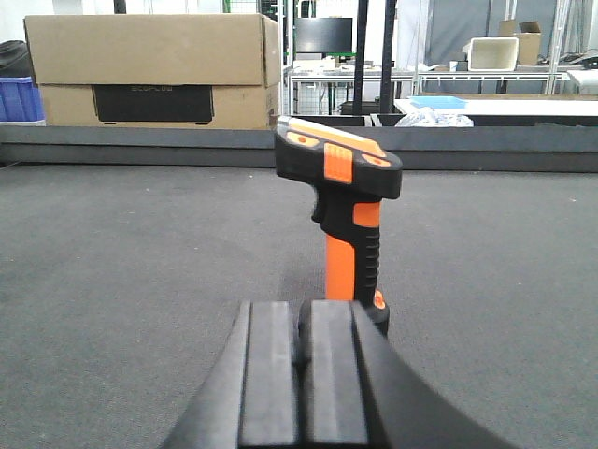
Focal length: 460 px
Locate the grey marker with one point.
not in this picture
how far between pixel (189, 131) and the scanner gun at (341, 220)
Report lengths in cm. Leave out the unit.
67.7
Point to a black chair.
not found
